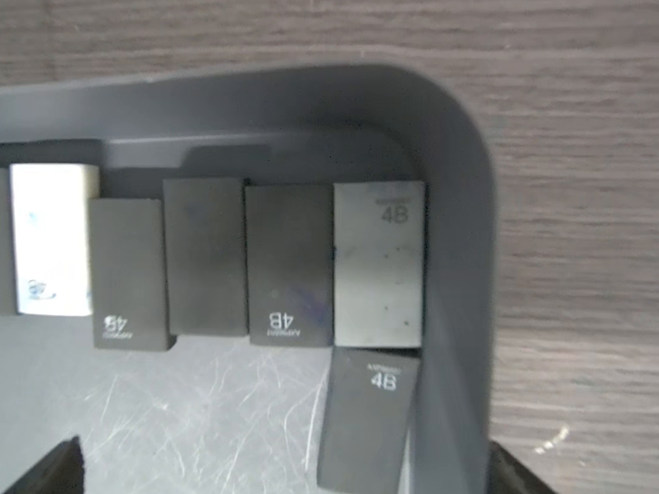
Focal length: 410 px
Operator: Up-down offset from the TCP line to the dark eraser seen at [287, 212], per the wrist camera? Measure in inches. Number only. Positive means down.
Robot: -1.6
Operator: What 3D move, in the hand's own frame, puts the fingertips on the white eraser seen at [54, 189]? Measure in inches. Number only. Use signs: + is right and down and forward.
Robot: (-2.8, -1.7, 2.0)
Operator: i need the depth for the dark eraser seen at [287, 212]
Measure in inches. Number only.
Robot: 4.5
